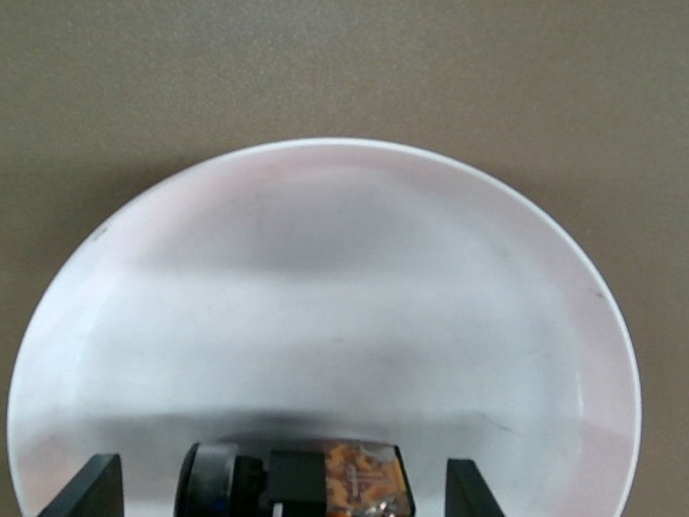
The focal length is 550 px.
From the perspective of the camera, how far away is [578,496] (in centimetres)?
17.8

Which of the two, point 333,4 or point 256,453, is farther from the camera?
point 256,453

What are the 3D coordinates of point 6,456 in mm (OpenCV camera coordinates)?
(-109, 64, 171)

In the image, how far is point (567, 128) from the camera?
16.4 centimetres

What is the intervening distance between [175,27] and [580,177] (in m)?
0.12

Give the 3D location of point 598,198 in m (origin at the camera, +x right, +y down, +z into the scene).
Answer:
(0.077, -0.018, 0.169)

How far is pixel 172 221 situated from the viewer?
150 mm

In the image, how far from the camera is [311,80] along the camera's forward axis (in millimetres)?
155

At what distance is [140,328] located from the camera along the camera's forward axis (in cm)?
16.3

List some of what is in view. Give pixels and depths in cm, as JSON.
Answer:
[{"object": "orange switch", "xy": [322, 512], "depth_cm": 14.7}, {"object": "pale pink plate", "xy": [322, 282], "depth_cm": 16.6}]

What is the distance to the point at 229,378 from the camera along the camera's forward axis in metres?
0.17

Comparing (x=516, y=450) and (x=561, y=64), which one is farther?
(x=516, y=450)

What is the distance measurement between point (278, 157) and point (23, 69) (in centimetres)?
7.5

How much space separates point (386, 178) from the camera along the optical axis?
15.4cm

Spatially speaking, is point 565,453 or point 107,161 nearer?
point 107,161

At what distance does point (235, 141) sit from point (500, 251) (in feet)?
0.27

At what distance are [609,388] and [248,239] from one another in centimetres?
11.7

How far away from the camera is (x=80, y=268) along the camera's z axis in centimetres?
14.2
